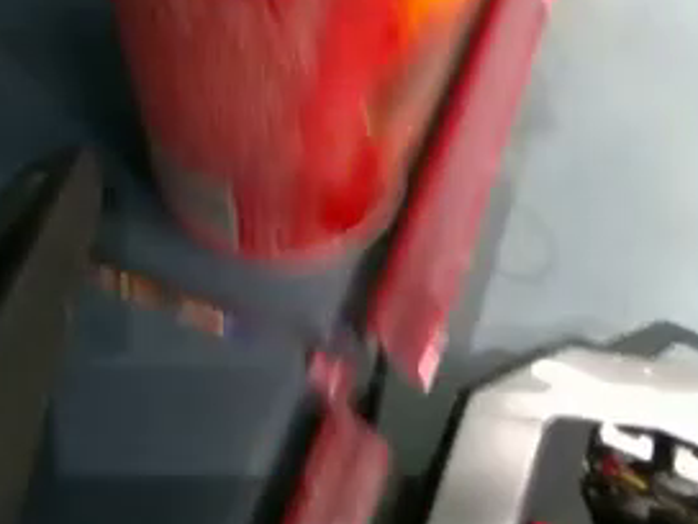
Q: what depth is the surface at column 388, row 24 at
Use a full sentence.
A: From the lens, the surface at column 388, row 24 is about 125 millimeters away.
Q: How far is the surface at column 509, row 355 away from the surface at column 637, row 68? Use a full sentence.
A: The 3D distance between the surface at column 509, row 355 and the surface at column 637, row 68 comes to 551 millimeters.
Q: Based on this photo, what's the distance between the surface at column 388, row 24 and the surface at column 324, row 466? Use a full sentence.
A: The straight-line distance between the surface at column 388, row 24 and the surface at column 324, row 466 is 114 millimeters.
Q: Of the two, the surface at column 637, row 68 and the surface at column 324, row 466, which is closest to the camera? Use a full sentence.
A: Weighing the surface at column 637, row 68 against the surface at column 324, row 466 for camera distance, the nearer is the surface at column 324, row 466.
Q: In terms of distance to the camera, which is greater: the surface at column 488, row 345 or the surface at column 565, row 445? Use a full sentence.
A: Between the surface at column 488, row 345 and the surface at column 565, row 445, the one lying at greater depth is the surface at column 488, row 345.
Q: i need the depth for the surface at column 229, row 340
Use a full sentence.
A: Seen from the camera, the surface at column 229, row 340 lies at a depth of 208 millimeters.
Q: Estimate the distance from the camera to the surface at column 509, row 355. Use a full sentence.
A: In this image, the depth of the surface at column 509, row 355 is roughly 1202 millimeters.
